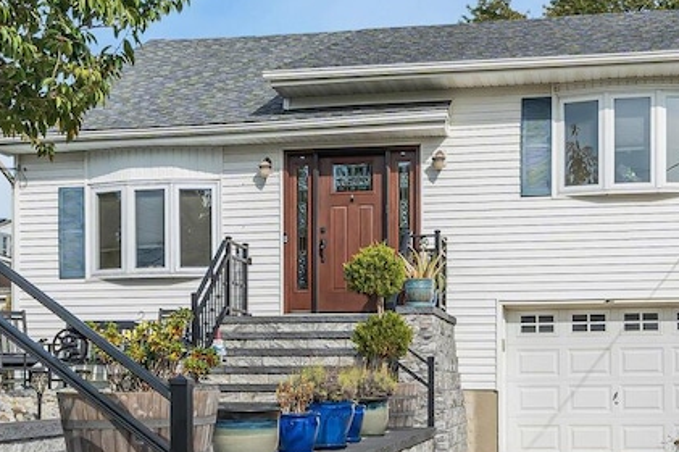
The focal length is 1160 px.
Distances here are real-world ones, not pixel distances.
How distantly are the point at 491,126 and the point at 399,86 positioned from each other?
1320 millimetres

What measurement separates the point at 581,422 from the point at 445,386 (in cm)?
242

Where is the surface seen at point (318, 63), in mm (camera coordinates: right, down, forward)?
(-280, -2171, 15481)

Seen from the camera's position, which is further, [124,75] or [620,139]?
[124,75]

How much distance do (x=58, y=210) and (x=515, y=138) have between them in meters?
6.45

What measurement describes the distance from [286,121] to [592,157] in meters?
3.98

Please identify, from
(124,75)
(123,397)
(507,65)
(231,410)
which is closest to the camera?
(123,397)

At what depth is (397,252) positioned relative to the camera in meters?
15.1

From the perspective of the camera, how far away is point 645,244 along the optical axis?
1447 centimetres

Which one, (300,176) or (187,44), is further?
(187,44)

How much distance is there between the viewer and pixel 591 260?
14.6 meters

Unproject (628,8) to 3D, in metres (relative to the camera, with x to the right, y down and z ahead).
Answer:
(7.07, -5.31, 27.87)

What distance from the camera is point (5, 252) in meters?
37.7

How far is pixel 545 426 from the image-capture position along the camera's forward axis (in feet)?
49.2

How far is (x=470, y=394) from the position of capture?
49.1 feet

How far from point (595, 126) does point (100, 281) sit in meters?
7.07

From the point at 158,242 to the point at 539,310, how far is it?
206 inches

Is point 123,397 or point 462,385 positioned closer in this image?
point 123,397

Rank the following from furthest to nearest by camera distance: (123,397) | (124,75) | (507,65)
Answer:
(124,75) > (507,65) > (123,397)

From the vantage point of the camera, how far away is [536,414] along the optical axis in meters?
15.0

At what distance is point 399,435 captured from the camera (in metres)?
10.4

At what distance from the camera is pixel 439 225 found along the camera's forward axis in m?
15.2

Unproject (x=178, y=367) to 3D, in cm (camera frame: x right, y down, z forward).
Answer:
(-88, 77, 639)
